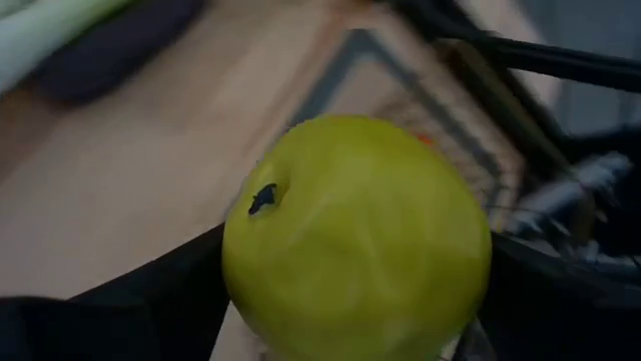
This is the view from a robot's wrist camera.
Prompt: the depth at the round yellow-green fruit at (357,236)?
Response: 75mm

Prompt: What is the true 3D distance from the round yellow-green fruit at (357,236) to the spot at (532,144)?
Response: 483mm

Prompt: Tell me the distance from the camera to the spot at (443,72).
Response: 403mm

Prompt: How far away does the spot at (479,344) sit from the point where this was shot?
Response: 389mm

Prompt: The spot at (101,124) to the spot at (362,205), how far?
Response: 240mm

